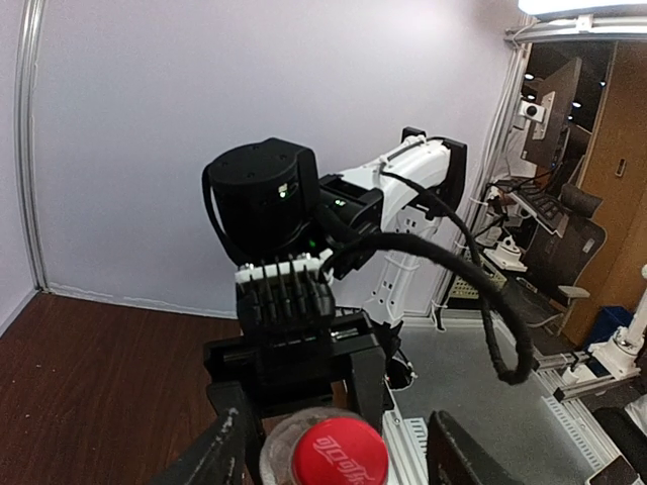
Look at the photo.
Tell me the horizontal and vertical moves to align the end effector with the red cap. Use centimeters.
0.1 to the right / 0.5 down
